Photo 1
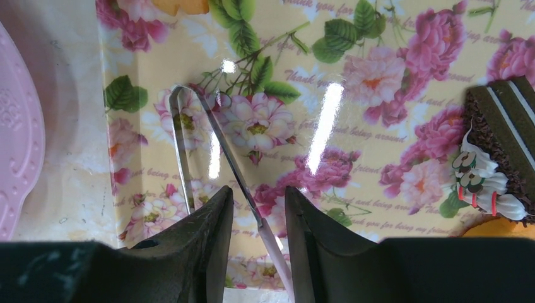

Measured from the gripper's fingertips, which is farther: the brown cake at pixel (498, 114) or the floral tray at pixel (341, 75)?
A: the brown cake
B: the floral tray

A

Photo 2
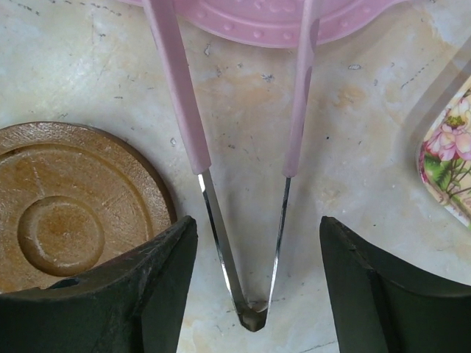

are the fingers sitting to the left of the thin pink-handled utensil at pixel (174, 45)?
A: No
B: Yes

A

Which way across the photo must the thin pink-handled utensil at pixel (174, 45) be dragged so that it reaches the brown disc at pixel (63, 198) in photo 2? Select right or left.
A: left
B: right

A

